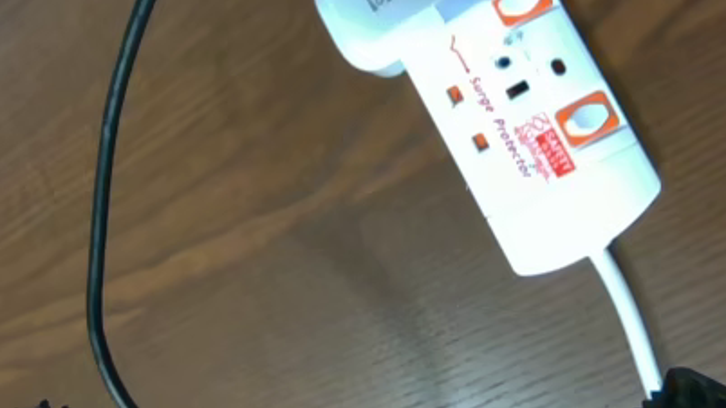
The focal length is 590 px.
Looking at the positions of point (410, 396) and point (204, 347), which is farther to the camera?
point (204, 347)

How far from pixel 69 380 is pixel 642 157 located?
1.120 feet

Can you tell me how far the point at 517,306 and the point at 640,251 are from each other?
56 millimetres

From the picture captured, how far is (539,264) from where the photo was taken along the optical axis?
0.787 feet

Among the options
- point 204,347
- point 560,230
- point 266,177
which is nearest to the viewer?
point 560,230

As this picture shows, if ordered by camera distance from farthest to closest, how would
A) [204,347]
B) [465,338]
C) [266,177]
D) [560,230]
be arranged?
[204,347]
[266,177]
[465,338]
[560,230]

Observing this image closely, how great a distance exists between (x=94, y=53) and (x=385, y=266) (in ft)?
0.675

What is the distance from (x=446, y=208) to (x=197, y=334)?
0.514ft

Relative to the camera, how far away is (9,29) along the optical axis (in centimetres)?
34.8

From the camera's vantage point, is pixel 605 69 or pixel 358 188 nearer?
pixel 605 69

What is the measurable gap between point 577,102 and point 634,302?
86 mm

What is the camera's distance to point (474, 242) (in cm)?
27.1

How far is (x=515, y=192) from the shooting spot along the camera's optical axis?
23.8 centimetres

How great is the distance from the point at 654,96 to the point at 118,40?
27.1 cm

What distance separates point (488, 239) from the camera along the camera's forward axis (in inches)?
10.58

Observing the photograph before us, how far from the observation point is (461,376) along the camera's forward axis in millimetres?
277

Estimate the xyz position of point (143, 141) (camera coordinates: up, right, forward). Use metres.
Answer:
(0.035, -0.123, 0.323)

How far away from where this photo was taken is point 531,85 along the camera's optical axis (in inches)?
9.22

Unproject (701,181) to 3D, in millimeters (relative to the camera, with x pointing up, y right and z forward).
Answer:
(9, 136, 241)

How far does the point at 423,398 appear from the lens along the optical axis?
0.284 m

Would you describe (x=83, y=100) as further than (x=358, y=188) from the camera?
Yes

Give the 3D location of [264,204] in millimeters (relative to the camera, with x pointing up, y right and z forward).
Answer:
(-1, -51, 303)

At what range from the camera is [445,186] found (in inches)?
10.74
